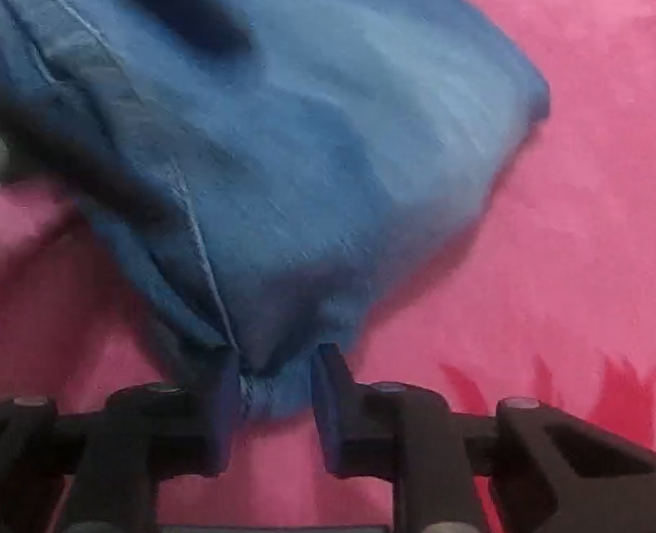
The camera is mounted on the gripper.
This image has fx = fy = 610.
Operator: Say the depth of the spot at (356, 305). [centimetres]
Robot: 17.4 centimetres.
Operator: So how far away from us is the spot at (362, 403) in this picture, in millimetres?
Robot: 102 millimetres.
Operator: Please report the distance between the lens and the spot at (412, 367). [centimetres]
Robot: 20.5 centimetres.
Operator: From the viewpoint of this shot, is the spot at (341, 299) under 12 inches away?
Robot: Yes.
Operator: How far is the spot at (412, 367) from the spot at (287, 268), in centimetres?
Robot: 6.9 centimetres.
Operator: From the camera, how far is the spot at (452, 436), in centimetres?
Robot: 8.4 centimetres.
